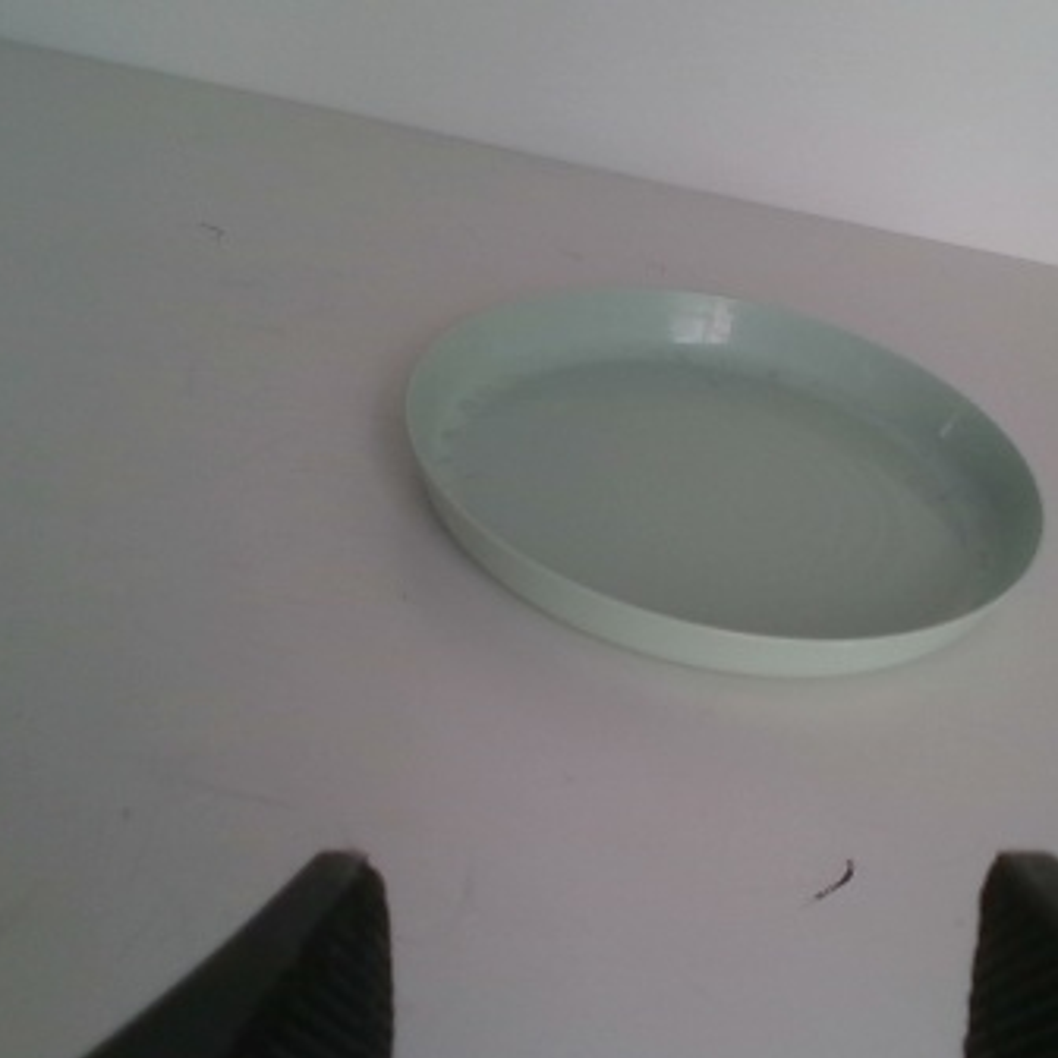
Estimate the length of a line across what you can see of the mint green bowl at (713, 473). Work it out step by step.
Real size ≈ 18.0 cm
Edge pixels: (406, 413), (1033, 553)
Apparent size = √((1033 - 406)² + (553 - 413)²) = 642 px
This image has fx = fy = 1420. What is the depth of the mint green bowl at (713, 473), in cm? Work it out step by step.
Depth = focal length · real size / apparent size = 1420 · 18.0 / 642 = 39.8 cm
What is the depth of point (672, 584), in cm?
37.9
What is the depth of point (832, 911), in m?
0.294
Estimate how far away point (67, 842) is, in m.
0.275
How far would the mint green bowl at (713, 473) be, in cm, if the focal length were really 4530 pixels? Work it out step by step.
Depth = focal length · real size / apparent size = 4530 · 18.0 / 642 = 127.0 cm
